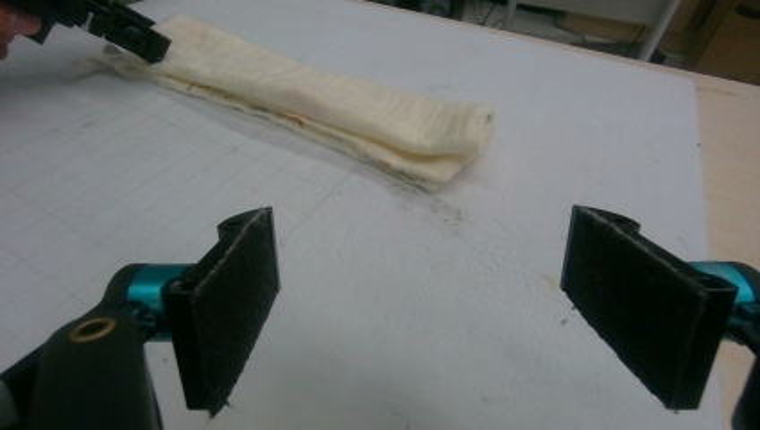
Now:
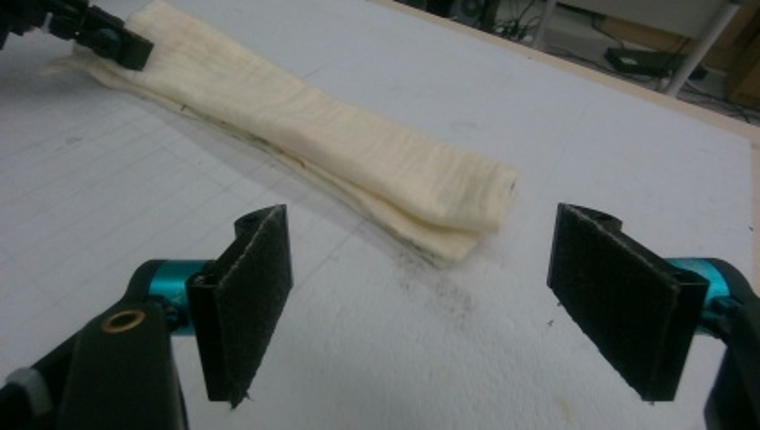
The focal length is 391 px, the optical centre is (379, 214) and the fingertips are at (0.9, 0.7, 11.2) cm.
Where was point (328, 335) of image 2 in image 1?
[340, 248]
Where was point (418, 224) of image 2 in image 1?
[408, 158]
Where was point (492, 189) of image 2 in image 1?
[470, 118]
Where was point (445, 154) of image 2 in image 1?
[428, 104]
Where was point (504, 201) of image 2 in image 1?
[481, 126]
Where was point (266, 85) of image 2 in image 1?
[265, 60]
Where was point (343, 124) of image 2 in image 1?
[336, 87]
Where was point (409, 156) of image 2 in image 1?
[397, 108]
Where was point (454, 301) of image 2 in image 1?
[447, 215]
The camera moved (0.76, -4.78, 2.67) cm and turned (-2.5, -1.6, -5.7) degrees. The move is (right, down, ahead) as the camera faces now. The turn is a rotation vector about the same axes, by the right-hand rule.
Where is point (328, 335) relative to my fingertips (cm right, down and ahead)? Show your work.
Same point in image 1: (340, 248)
Lens distortion: small
With the camera's turn undone = (340, 248) rotated by (2.5, 1.6, 5.7) degrees = (349, 227)
Shift in y = 227 - 335 = -108 px
Pixels from centre = 227 - 214 = 13 px
Depth = (focal length · move down - pixels from centre · move ahead) / shift = (391 · (-4.78) - 13 · 2.67) / (-108) = (-1868.98 - 34.71) / (-108) = -1903.69 / (-108) = 17.6 cm
Right of the camera = (x - centre x) · depth / focal length = (328 - 379) · 17.6 / 391 = -2.3 cm
Down from the camera = (y - centre y) · depth / focal length = (335 - 214) · 17.6 / 391 = 5.4 cm
Offset = (right, down, depth) - fingertips = (-2.3, 5.4, 17.6) - (0.9, 0.7, 11.2) = (-3.2, 4.7, 6.4) cm
Would the fingertips close on that exact spot? no
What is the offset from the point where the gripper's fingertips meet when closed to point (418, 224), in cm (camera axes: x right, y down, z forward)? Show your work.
Same point in image 1: (408, 158)
Lens distortion: small
With the camera's turn undone = (408, 158) rotated by (2.5, 1.6, 5.7) degrees = (426, 144)
Shift in y = 144 - 224 = -80 px
Pixels from centre = 144 - 214 = -70 px
Depth = (focal length · move down - pixels from centre · move ahead) / shift = (391 · (-4.78) - (-70) · 2.67) / (-80) = (-1868.98 - (-186.9)) / (-80) = -1682.08 / (-80) = 21.0 cm
Right of the camera = (x - centre x) · depth / focal length = (418 - 379) · 21.0 / 391 = 2.1 cm
Down from the camera = (y - centre y) · depth / focal length = (224 - 214) · 21.0 / 391 = 0.5 cm
Offset = (right, down, depth) - fingertips = (2.1, 0.5, 21.0) - (0.9, 0.7, 11.2) = (1.2, -0.2, 9.8) cm
Would the fingertips close on that exact spot? no
